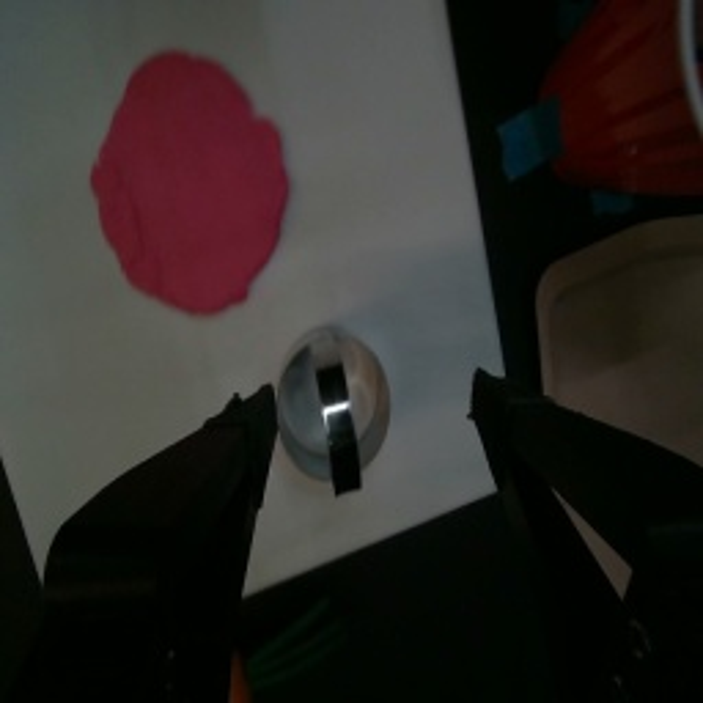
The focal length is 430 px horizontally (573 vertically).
From where this photo was taken, how far away is the point at [336, 174]?
A: 0.52 m
B: 0.25 m
Answer: B
From where this photo was taken, how far away is the point at [26, 86]?
A: 0.12 m
B: 0.42 m
C: 0.07 m
D: 0.23 m
Answer: D
From where this photo was taken, how far away is the point at [237, 234]?
A: 0.11 m
B: 0.24 m
Answer: B
From where this photo was taken, how far away is the point at [443, 597]?
A: 0.13 m
B: 0.27 m
Answer: B
From where this photo was taken, how far away is the point at [679, 295]?
A: 0.48 m
B: 0.27 m
Answer: B
